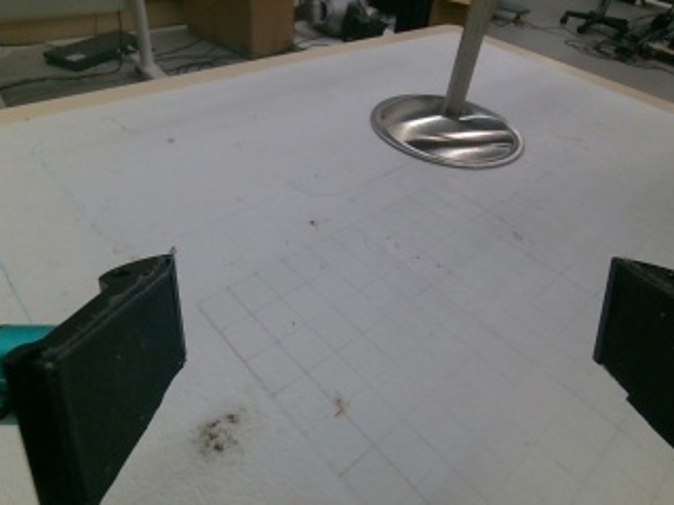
From the lens, the surface at [645, 43] is about 2872 millimeters away.
In this photo, of the surface at [110, 207] and the surface at [175, 95], the more distant one is the surface at [175, 95].
Depth comparison of the surface at [462, 76] and the surface at [234, 184]: the farther is the surface at [462, 76].
The estimated depth of the surface at [276, 177] from the camera is 357 millimeters.
